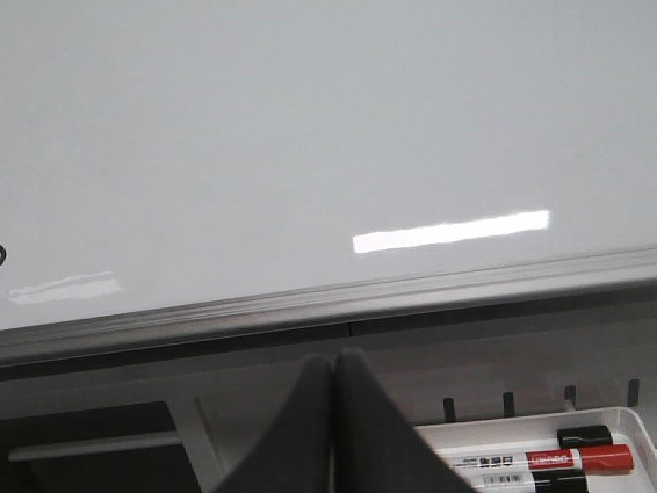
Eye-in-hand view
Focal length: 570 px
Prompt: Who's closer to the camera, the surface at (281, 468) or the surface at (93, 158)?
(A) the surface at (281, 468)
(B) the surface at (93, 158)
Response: A

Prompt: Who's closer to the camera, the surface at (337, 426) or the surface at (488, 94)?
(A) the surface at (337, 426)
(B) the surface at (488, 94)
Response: A

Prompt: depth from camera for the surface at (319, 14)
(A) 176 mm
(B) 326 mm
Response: B

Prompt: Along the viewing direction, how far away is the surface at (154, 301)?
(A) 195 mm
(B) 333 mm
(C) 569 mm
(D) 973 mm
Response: B

